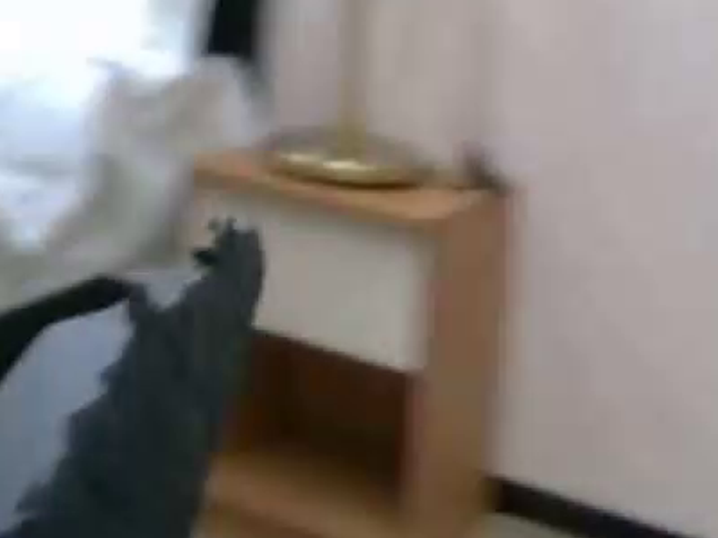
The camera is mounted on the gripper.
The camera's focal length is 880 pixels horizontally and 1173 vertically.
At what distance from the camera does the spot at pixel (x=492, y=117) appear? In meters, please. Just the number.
1.45
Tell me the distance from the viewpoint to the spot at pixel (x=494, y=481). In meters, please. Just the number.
1.51
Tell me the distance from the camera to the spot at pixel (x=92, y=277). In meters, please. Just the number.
1.19
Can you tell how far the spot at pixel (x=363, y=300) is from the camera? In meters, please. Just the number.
1.21
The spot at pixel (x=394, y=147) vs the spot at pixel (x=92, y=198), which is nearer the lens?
spot at pixel (x=92, y=198)
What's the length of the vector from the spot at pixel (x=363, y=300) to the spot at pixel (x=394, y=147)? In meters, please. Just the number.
0.27
